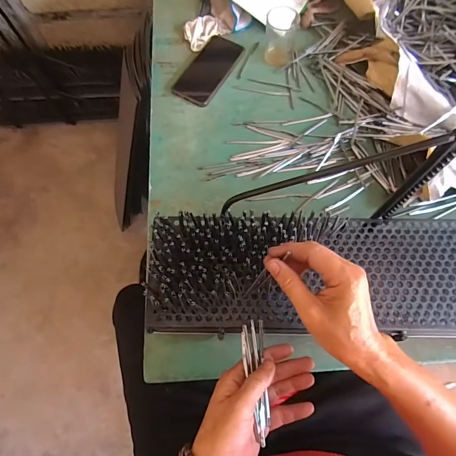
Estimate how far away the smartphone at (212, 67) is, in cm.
61.0
